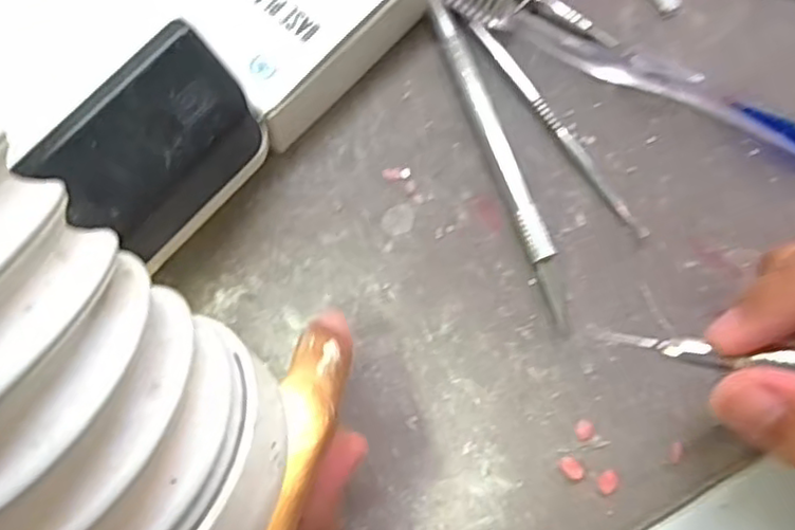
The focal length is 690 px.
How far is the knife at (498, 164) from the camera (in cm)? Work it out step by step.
Edge pixels: (433, 0), (566, 324)
Real size parallel to the image plane ≈ 12.4 cm
Size in the image = √((566 - 433)² + (324 - 0)²) = 350 px
Distance = focal length × real size / size in the image = 690 × 12.4 / 350 = 24.4 cm
